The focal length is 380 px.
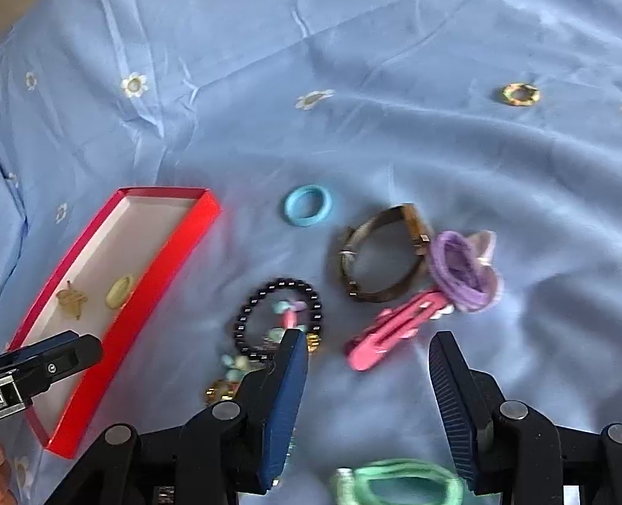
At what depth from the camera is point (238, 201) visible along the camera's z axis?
34.6 centimetres

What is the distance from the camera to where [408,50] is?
35.8cm

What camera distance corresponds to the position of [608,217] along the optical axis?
0.151m

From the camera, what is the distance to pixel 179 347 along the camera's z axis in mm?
260

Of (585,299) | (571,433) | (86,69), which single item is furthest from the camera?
(86,69)

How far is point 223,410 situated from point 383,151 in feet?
0.780

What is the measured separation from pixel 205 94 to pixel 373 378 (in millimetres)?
480

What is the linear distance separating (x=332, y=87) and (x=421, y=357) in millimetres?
329

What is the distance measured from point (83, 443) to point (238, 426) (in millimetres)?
273

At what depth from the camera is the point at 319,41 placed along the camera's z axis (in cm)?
42.2

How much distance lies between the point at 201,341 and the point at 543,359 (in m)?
0.216

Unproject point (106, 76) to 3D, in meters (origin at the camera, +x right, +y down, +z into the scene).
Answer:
(-0.360, -0.290, 0.517)

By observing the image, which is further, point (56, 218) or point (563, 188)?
point (56, 218)

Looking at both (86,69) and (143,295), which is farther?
(86,69)

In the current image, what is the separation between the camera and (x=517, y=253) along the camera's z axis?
6.86 inches

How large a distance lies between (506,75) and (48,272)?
71.2 cm

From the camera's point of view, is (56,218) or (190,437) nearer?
(190,437)

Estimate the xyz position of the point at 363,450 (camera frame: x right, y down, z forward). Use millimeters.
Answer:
(21, 90, 152)

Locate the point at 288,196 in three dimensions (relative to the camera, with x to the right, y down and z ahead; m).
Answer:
(-0.018, -0.045, 0.302)

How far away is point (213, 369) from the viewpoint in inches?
9.15

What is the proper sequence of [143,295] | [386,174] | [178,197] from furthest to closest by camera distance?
1. [178,197]
2. [143,295]
3. [386,174]

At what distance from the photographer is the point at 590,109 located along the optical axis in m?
0.209

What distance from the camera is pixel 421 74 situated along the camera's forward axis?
33.0cm
